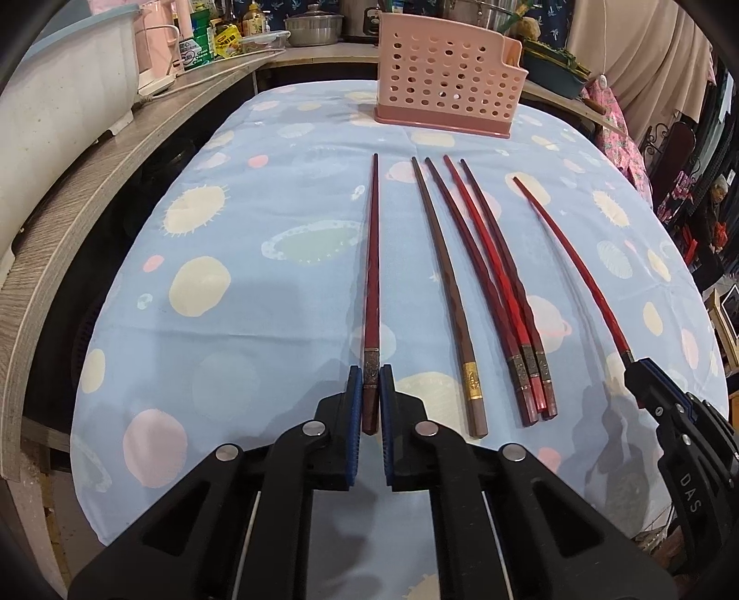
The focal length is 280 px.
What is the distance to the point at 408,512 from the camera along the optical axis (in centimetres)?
10.3

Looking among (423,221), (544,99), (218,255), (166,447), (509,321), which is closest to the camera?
(166,447)

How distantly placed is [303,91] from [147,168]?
0.319m

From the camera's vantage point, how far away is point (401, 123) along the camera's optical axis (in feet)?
0.975

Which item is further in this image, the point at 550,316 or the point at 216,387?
the point at 550,316

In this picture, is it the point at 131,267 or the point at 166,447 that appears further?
the point at 131,267

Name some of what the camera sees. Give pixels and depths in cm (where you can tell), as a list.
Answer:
- dark red chopstick [372, 259]: 17.7 cm
- wooden counter [93, 194]
- brown chopstick [452, 286]: 16.8 cm
- blue patterned tablecloth [231, 323]: 15.1 cm
- pink perforated utensil holder [446, 88]: 25.7 cm

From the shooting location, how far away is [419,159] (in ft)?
0.822

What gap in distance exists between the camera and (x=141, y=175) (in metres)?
0.359

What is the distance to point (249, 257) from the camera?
17.7 centimetres

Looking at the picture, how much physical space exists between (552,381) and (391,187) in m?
0.187

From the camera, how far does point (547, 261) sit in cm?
18.8

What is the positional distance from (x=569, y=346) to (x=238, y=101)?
2.256 feet

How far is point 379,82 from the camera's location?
0.866 ft

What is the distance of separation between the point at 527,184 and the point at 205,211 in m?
0.308

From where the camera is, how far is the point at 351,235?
0.624 ft

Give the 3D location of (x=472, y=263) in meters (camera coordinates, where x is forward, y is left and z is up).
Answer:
(0.182, -0.068, 0.024)

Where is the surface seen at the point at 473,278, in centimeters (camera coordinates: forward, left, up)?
(17.5, -6.6, 1.3)
